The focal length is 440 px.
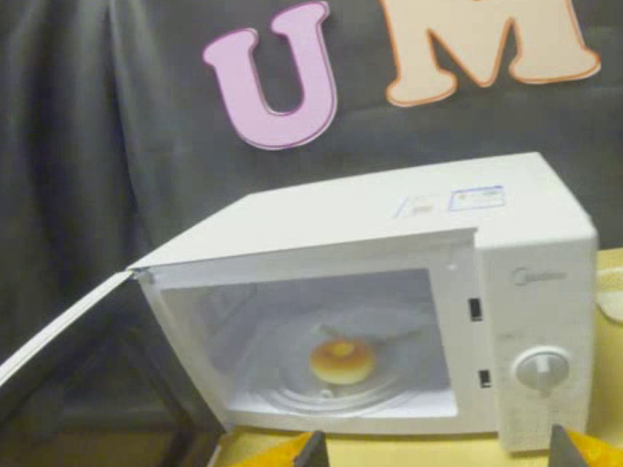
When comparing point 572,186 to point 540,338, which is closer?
point 540,338

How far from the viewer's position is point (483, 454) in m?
0.325

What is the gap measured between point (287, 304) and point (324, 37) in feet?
1.697

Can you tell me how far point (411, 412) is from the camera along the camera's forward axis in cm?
36.9

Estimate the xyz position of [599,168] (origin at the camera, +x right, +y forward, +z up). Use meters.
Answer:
(0.465, 0.584, 0.132)

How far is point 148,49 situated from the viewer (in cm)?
85.8

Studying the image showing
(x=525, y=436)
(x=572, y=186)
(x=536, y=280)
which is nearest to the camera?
(x=536, y=280)

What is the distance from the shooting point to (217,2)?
75.6 centimetres

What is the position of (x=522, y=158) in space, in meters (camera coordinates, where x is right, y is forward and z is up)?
(0.240, 0.448, 0.104)

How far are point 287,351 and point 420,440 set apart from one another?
21.1cm

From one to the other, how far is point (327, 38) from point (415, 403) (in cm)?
66.4

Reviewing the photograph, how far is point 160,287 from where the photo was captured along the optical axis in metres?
0.413

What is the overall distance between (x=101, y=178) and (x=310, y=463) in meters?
0.899

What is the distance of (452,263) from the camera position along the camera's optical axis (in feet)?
0.952

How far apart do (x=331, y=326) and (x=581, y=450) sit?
468mm

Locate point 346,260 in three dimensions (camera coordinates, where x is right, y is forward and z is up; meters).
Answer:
(0.026, 0.322, -0.023)

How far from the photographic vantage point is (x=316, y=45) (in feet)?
2.317

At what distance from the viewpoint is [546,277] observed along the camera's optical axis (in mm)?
240

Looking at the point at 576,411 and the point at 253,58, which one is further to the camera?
the point at 253,58

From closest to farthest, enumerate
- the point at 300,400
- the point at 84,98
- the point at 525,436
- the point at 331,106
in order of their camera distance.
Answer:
the point at 525,436 < the point at 300,400 < the point at 331,106 < the point at 84,98

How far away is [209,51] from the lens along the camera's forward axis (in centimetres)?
80.1

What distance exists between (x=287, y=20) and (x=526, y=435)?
80.2 centimetres
